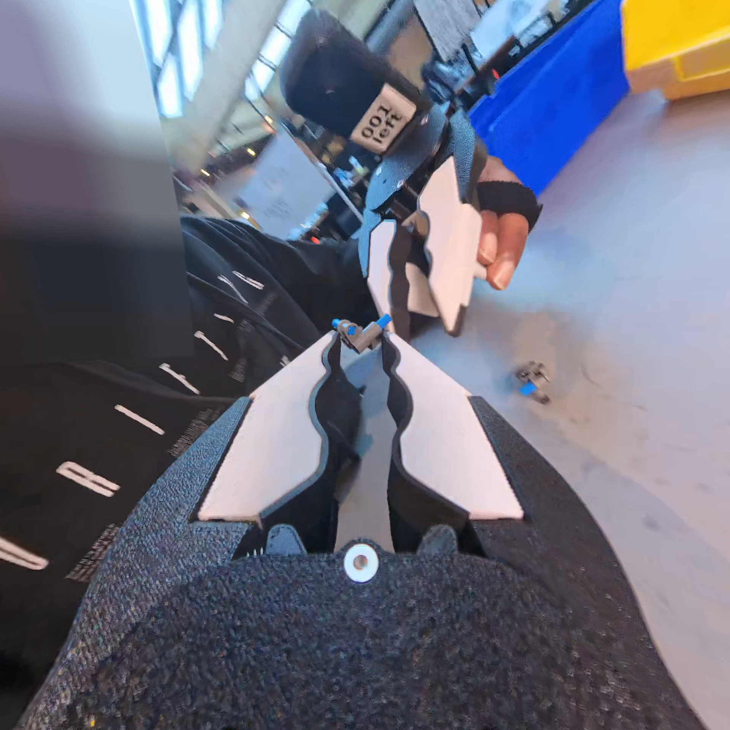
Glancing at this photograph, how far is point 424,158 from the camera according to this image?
0.599ft

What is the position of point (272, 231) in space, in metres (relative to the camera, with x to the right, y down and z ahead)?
(-0.936, -1.351, 3.097)

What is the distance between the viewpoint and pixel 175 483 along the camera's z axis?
69 mm

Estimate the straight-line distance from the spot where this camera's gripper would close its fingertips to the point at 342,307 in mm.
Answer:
287

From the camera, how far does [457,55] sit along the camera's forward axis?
8.117ft

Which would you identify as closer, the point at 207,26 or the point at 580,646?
the point at 580,646

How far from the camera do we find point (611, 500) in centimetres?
13.5

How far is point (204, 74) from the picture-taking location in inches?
167.26

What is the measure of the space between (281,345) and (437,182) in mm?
195

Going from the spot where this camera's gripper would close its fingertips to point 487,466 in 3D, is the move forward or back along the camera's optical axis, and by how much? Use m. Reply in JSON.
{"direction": "back", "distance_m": 0.080}

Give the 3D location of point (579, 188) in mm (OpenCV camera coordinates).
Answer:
(230, -189, 328)

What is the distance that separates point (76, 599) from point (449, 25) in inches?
98.36

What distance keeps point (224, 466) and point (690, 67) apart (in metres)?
0.452

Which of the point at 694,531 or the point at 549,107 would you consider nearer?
the point at 694,531

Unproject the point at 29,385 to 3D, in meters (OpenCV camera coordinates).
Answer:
(-0.209, 0.013, 0.191)

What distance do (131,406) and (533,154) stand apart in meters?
0.477

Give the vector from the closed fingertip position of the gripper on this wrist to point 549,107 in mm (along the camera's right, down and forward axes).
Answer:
(211, -280, 197)

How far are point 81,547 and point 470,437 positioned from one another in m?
0.238

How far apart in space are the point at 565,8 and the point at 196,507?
238.4 centimetres

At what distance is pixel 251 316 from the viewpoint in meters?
0.287

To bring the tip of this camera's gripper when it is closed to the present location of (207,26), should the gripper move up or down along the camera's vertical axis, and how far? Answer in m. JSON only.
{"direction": "up", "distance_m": 4.447}

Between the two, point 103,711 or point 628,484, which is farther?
point 628,484

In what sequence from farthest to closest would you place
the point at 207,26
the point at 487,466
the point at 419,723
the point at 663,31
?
the point at 207,26 → the point at 663,31 → the point at 487,466 → the point at 419,723

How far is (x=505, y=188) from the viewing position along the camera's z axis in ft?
0.586

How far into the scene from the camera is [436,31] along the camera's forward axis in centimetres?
166.5

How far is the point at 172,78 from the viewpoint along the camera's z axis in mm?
4236

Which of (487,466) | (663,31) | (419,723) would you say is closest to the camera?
(419,723)
